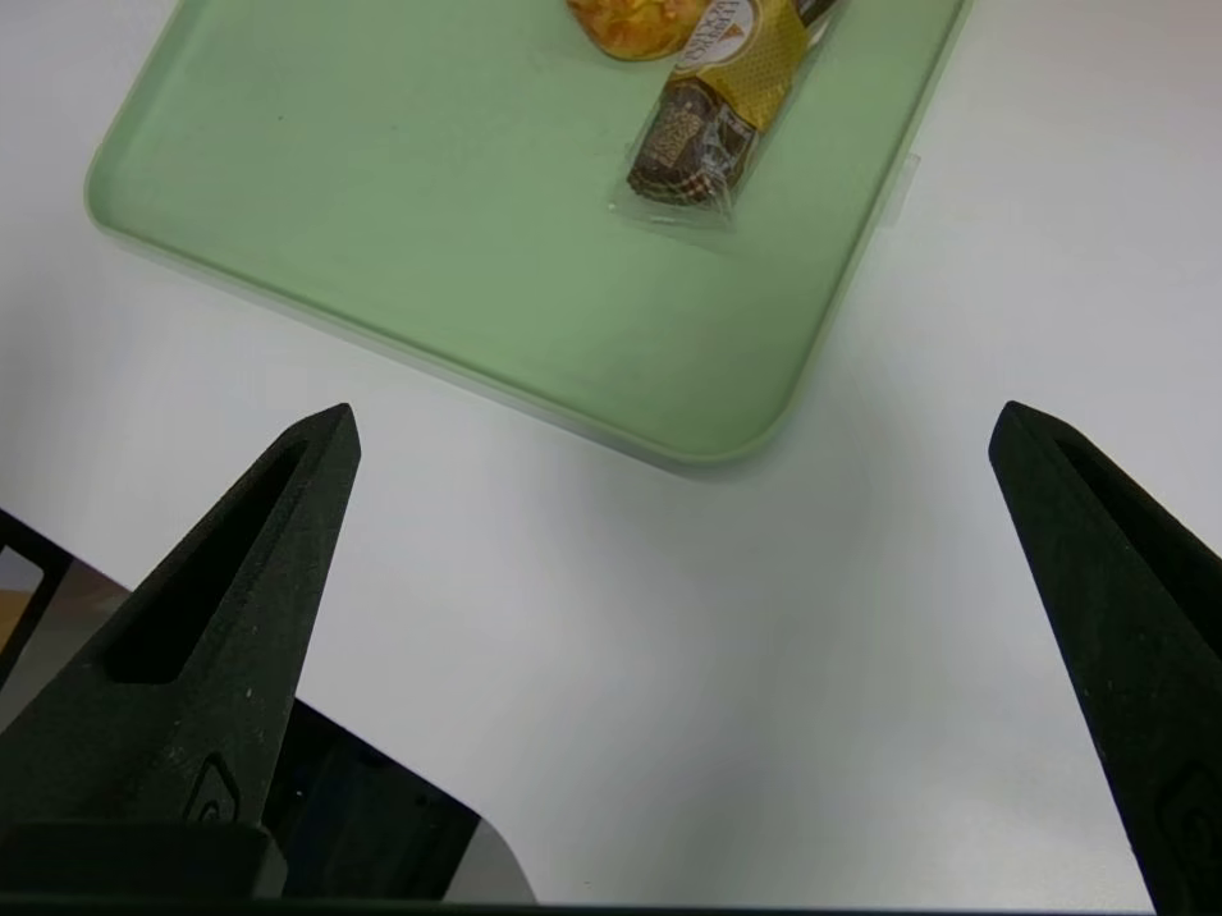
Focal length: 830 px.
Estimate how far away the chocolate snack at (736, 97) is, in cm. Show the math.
Real size ≈ 4.1 cm
Endpoints: (676, 66), (774, 117)
Apparent size = √((774 − 676)² + (117 − 66)²) = 110 px
Distance from the camera = focal length × real size / apparent size = 830 × 4.1 / 110 = 30.9 cm
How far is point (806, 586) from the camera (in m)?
0.28
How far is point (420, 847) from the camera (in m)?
0.42
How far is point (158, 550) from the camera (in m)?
0.36
